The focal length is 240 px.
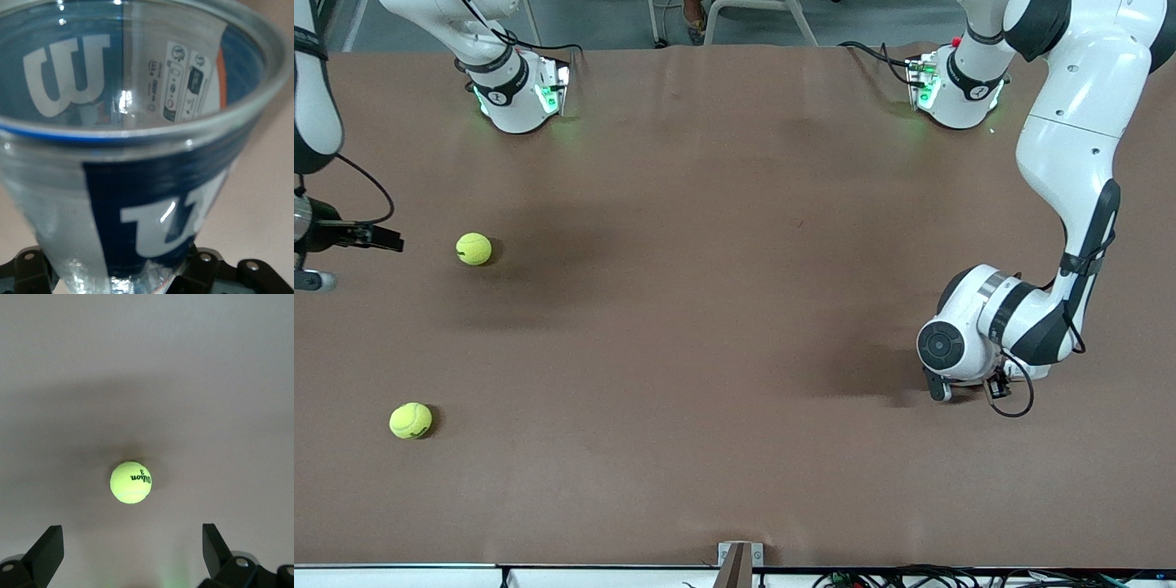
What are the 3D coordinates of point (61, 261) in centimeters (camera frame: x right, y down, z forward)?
(-4.0, 5.4, 10.8)

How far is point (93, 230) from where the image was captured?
0.301 ft

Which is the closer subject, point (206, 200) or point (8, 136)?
point (8, 136)

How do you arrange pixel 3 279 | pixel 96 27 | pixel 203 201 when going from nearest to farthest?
pixel 3 279 < pixel 96 27 < pixel 203 201

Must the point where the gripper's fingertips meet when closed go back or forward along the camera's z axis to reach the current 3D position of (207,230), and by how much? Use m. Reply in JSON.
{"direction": "forward", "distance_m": 0.055}

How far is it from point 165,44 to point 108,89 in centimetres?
4.2

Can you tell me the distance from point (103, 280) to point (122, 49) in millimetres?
116

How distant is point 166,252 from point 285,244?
199 mm

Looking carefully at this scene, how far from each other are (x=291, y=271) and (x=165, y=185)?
0.991 feet

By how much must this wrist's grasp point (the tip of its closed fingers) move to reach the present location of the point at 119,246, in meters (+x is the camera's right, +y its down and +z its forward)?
(0.006, -0.025, -0.069)

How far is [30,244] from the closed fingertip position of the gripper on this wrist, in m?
0.13

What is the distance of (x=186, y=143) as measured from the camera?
4.95 inches

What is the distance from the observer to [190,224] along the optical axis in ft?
0.53

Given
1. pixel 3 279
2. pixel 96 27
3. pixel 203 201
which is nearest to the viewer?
pixel 3 279

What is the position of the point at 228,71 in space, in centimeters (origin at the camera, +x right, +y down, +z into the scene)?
(4.1, -3.8, 12.2)

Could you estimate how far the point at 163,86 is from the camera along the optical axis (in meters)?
0.14

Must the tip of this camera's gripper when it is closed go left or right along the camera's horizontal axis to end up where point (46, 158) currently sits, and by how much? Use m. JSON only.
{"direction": "left", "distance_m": 0.031}

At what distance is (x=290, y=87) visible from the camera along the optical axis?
11.2 centimetres

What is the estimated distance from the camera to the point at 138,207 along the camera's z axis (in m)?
0.10

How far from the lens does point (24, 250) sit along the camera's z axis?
11.2 centimetres

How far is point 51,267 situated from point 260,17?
147 millimetres

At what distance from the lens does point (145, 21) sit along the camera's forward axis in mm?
122

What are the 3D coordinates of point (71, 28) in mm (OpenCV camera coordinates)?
(-39, -61, 120)

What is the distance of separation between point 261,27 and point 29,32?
0.352 feet

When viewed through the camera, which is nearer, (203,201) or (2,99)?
(2,99)

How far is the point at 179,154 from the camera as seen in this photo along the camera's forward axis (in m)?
0.12
